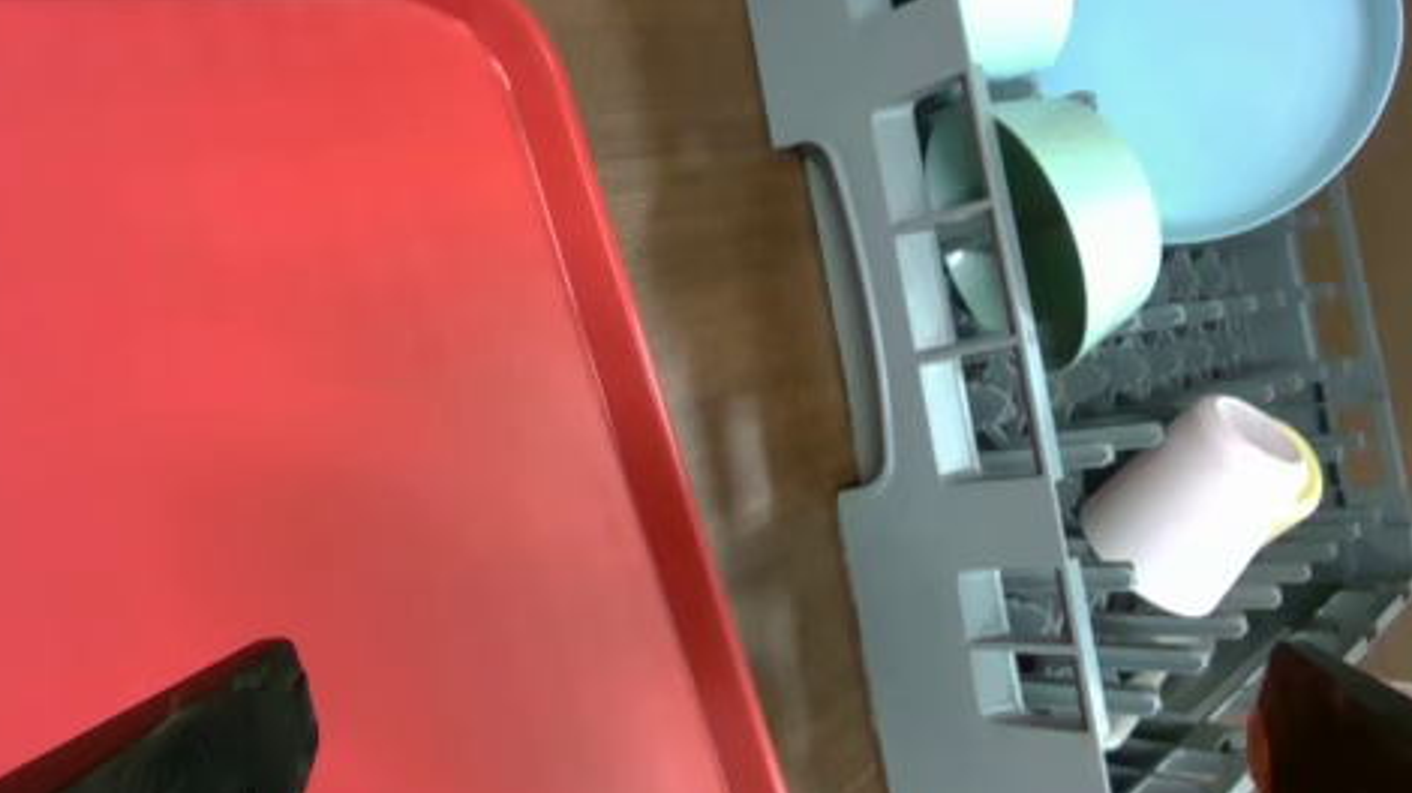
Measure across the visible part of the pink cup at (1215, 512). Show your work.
Actual span ~ 6.5 cm
Edge pixels: (1152, 447), (1257, 555)
Span in the image = sqrt((1257 - 1152)**2 + (555 - 447)**2) = 151 px
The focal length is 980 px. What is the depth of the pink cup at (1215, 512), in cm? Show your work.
Depth = focal length * actual span / span in the image = 980 * 6.5 / 151 = 42.2 cm
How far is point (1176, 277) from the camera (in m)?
0.647
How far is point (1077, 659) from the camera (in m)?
0.349
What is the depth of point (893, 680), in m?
0.403
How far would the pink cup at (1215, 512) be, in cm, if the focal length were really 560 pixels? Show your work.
Depth = focal length * actual span / span in the image = 560 * 6.5 / 151 = 24.1 cm
